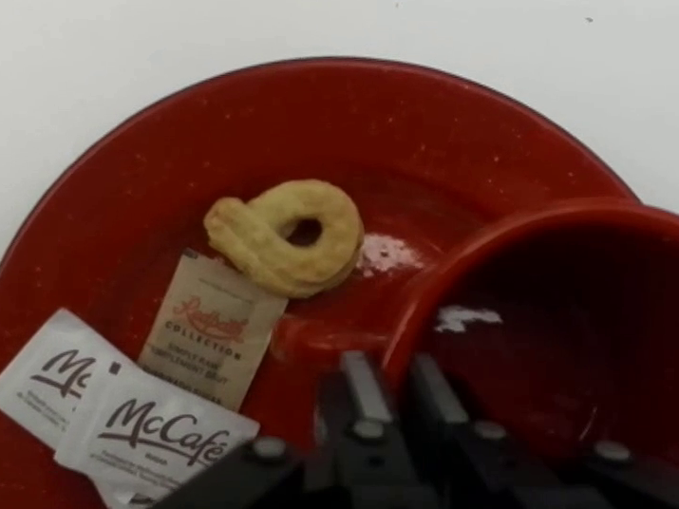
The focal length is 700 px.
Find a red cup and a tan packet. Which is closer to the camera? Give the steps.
Red cup: at (603, 323), depth ≈ 20.9 cm
Tan packet: at (219, 313), depth ≈ 25.0 cm
Compare the depths: 20.9 < 25.0
Closer: red cup
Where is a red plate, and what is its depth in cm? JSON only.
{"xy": [443, 157], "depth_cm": 23.9}
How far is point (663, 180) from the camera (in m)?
0.249
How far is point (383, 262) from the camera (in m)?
0.251
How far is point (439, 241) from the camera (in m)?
0.248
